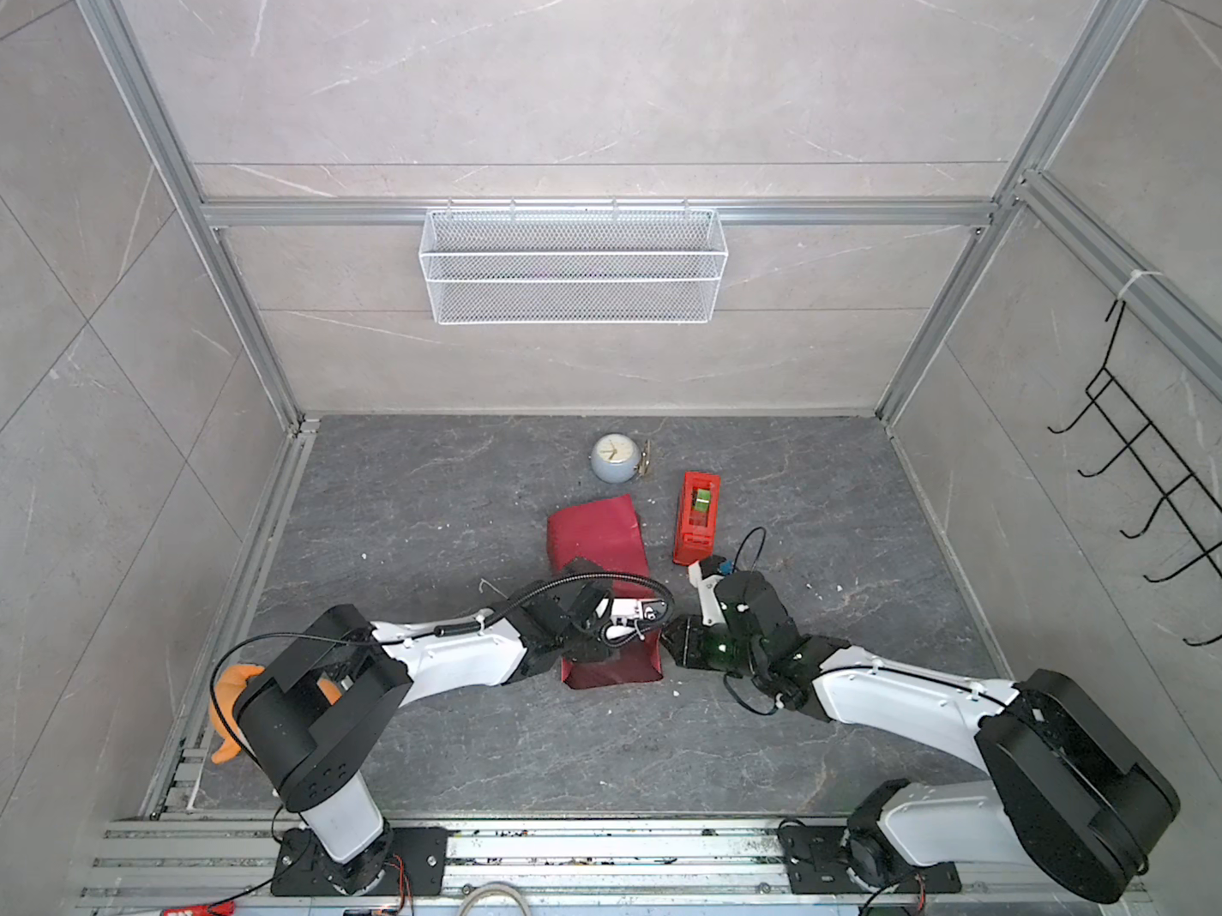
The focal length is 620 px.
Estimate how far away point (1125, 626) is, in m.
0.763
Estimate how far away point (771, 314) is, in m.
1.086
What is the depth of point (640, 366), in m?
1.183
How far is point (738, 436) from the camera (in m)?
1.199
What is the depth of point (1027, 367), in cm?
91.7
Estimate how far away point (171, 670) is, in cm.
89.7
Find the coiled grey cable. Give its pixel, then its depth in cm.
(467, 888), 73.1 cm
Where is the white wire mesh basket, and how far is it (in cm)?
(466, 276), 95.2 cm
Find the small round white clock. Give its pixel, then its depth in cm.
(615, 457), 110.8 cm
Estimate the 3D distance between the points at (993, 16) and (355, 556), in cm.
114.2
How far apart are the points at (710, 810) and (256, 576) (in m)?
0.771
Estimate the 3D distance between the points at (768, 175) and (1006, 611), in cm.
75.7
